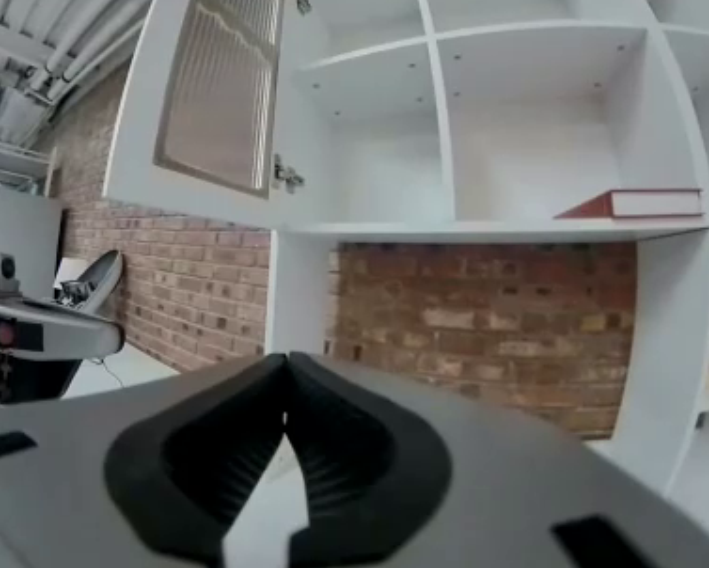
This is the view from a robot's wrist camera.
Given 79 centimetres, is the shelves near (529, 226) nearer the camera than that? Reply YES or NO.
YES
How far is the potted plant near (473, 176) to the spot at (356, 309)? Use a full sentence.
This image doesn't seem to have a potted plant in it.
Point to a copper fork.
I can't see the copper fork here.
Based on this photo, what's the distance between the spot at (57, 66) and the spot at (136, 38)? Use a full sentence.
The distance separating the spot at (57, 66) and the spot at (136, 38) is roughly 85.0 centimetres.
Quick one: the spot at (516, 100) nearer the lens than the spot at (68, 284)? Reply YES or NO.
YES
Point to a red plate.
There isn't a red plate in this view.
